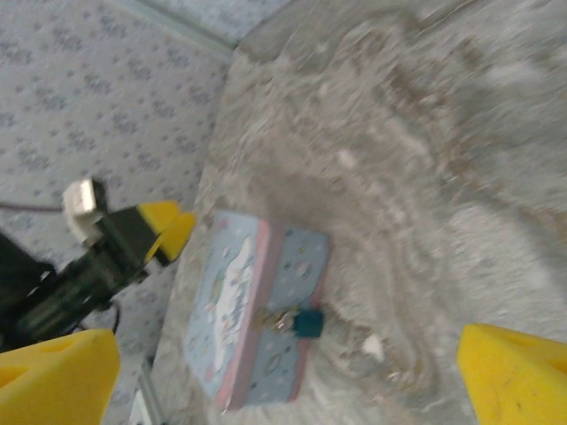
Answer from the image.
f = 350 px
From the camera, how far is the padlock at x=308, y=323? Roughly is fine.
Approximately 32 centimetres
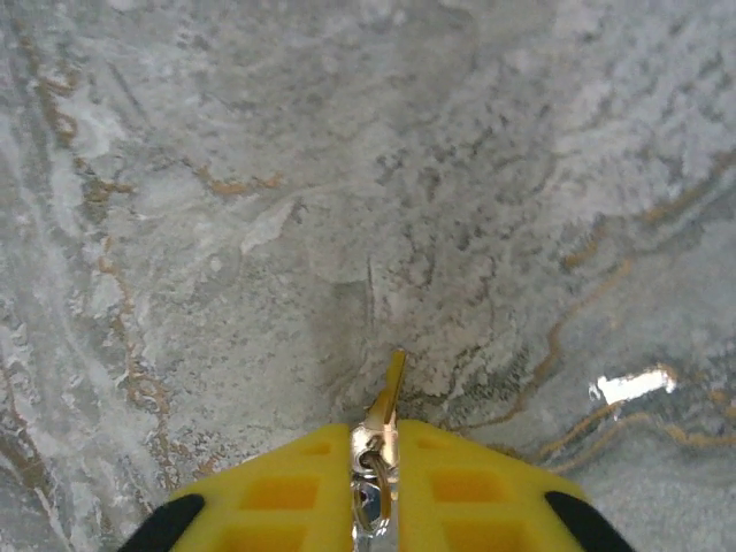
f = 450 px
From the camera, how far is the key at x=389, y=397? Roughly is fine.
Approximately 9 centimetres
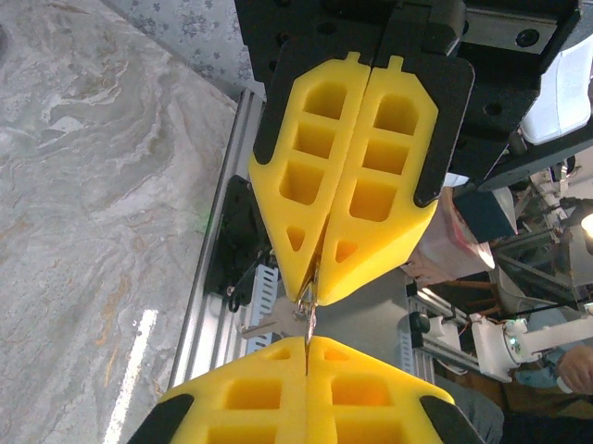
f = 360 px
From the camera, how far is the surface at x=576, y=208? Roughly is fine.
Approximately 254 centimetres
